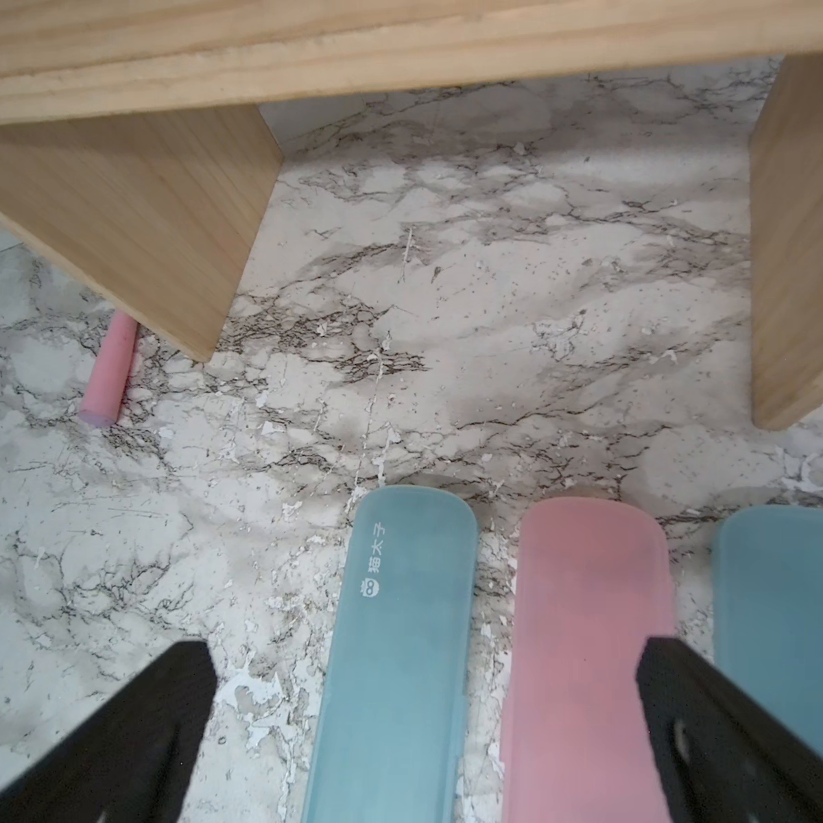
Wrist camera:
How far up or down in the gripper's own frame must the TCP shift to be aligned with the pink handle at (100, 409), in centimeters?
down by 7 centimeters

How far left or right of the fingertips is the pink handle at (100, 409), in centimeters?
left by 24 centimeters

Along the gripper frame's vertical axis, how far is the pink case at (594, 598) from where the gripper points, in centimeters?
down by 9 centimeters

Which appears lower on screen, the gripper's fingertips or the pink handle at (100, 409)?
the gripper's fingertips

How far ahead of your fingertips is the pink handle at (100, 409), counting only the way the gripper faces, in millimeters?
250 millimeters

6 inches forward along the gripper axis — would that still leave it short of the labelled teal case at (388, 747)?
no

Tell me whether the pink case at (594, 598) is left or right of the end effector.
right

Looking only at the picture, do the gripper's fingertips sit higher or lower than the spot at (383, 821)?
higher

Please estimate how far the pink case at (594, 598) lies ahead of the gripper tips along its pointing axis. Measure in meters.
0.11 meters

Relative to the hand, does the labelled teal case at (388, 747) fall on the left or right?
left

